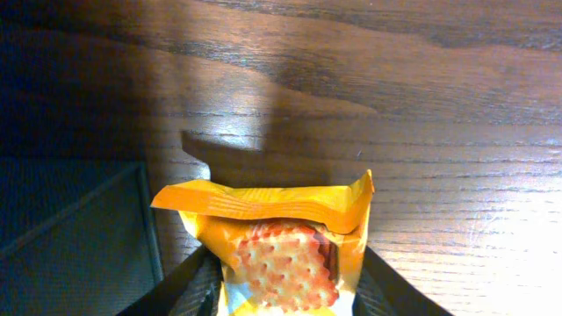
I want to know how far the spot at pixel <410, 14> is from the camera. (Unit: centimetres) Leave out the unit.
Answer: 7.6
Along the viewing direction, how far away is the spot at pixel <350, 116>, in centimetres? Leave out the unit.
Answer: 8.7
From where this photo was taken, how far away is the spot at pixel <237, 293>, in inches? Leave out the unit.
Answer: 3.3
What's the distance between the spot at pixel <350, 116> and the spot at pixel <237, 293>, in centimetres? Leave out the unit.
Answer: 6.3
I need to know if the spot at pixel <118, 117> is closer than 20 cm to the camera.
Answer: yes
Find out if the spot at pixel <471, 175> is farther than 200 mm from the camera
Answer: no
